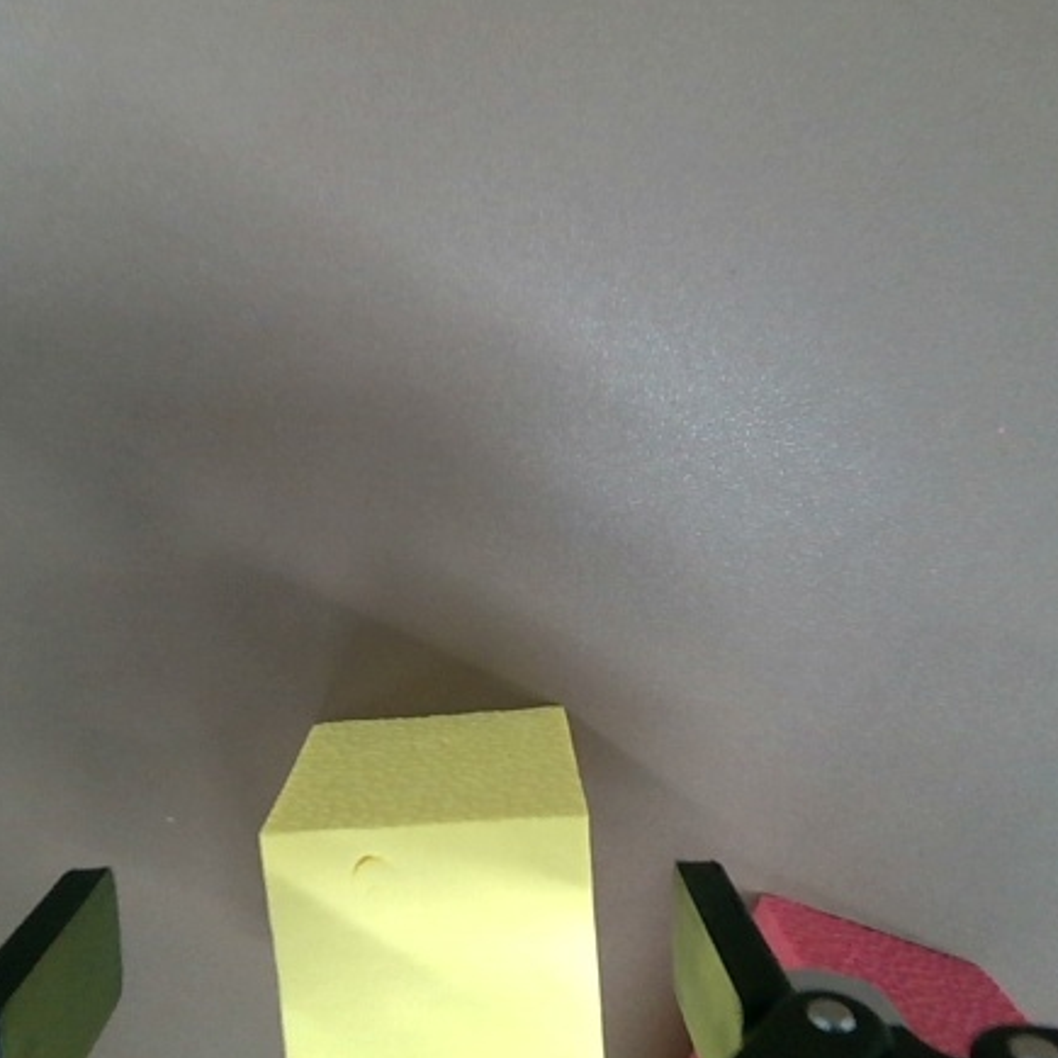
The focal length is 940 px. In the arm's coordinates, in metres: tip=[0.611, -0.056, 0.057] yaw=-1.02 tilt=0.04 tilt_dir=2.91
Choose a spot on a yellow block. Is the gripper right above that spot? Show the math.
Yellow block: at (431, 915)
Spot straight below the gripper: (396, 879)
Gap right in the image ≈ 0.005 m
Gap up in the image ≈ -0.007 m
Image right, in the arm's axes = (cos(yaw), sin(yaw)) = (cos(-1.02), sin(-1.02)) = (0.523, -0.852)
Image up, in the arm's axes = (-sin(yaw), cos(yaw)) = (0.852, 0.523)
Move = gap right · image right + gap up · image up = 0.005 · (0.523, -0.852) + (-0.007) · (0.852, 0.523) = (-0.003, -0.008) m
Target = tip + move = (0.611, -0.056) + (-0.003, -0.008) = (0.608, -0.064) m
Length of the move = √((-0.003)² + (-0.008)²) = 0.009 m
Lined up (within 0.02 m)? 0.009 < 0.02, so yes
